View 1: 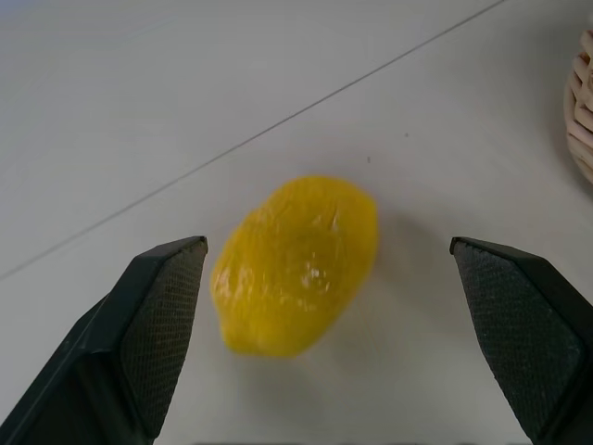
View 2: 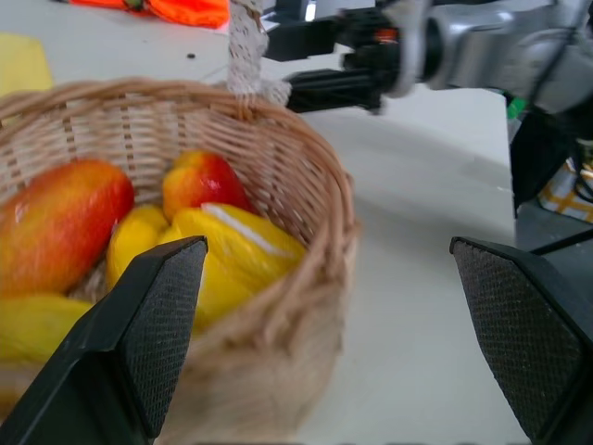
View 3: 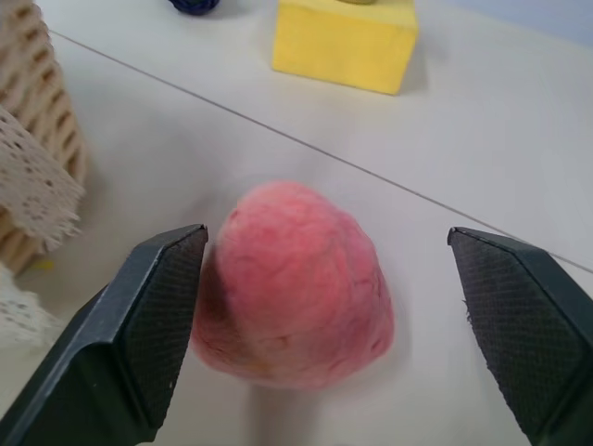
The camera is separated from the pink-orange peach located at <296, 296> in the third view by 8.6 centimeters.
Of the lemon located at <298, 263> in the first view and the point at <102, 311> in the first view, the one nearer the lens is the point at <102, 311> in the first view.
